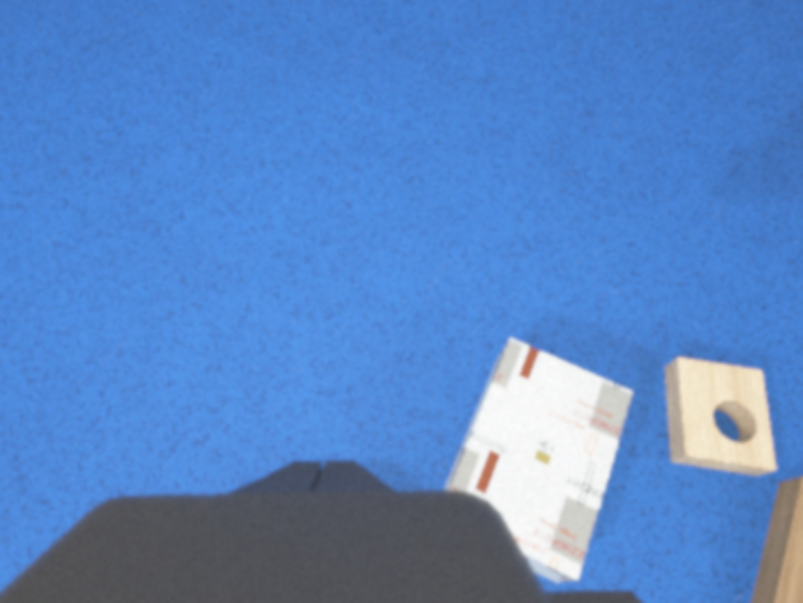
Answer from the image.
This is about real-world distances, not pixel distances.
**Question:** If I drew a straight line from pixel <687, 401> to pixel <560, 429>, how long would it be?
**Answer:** 10.2 cm

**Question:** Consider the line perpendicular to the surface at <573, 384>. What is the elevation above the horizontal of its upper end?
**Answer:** 90°

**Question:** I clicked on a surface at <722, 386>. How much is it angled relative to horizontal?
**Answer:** 0°

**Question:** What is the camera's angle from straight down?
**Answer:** 26°

